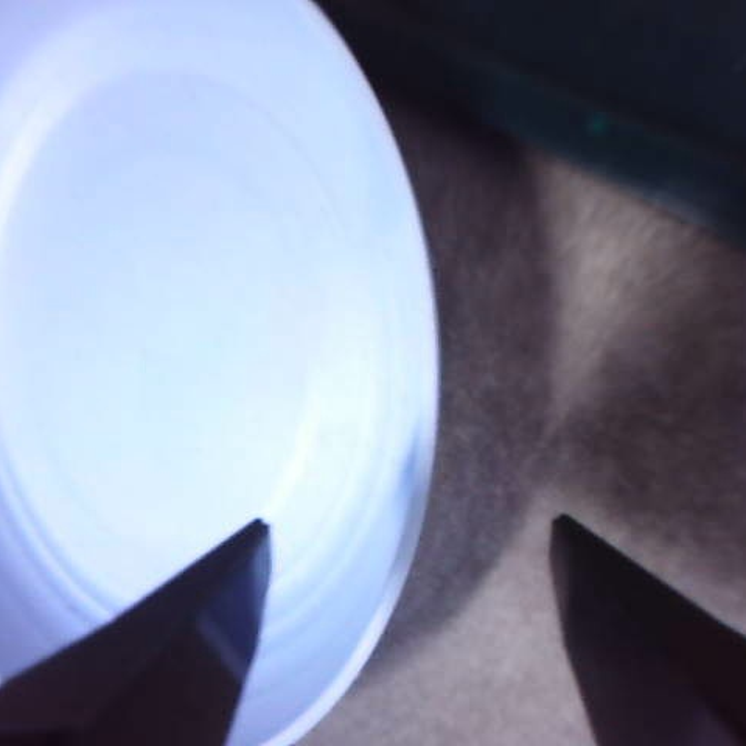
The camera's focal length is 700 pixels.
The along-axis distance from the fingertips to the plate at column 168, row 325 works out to 64 mm.
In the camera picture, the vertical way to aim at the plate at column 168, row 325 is up.
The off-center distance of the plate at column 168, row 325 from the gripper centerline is 61 mm to the left.
